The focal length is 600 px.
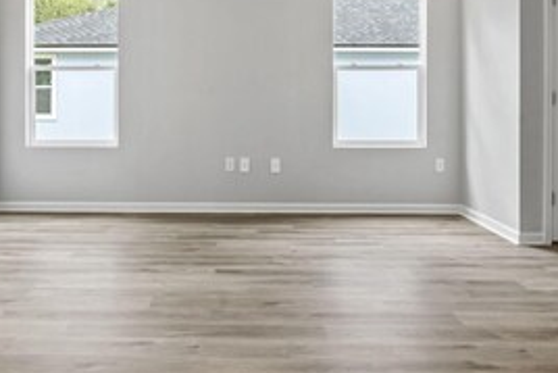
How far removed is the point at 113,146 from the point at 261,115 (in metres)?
1.53

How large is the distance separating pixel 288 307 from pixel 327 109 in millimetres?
2954

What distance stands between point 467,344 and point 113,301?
6.18 ft

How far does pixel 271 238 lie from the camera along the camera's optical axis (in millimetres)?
5070

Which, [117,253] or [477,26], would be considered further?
[477,26]

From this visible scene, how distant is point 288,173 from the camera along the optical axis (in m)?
6.10

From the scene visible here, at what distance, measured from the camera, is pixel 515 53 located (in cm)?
493

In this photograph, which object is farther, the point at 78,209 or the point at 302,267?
the point at 78,209

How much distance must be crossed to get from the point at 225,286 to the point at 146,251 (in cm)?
105

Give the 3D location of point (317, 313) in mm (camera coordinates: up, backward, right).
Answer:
(-659, -3387, 193)

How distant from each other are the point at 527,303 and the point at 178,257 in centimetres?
229

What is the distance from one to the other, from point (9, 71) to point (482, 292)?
4.74 meters

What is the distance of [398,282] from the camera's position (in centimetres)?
397

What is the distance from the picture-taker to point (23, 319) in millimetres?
3186

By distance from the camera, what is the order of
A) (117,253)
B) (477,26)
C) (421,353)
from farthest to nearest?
1. (477,26)
2. (117,253)
3. (421,353)

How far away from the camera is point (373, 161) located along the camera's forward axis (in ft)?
20.1

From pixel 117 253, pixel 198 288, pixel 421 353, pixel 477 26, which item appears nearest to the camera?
pixel 421 353

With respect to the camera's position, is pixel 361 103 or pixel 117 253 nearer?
pixel 117 253

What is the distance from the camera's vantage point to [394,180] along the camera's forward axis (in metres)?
6.14

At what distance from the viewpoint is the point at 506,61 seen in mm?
5096

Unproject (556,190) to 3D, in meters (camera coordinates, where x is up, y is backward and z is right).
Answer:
(0.00, -5.07, 2.21)

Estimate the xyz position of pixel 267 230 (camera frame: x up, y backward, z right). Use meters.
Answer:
(-0.36, -5.37, -0.12)

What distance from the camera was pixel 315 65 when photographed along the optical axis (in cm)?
596
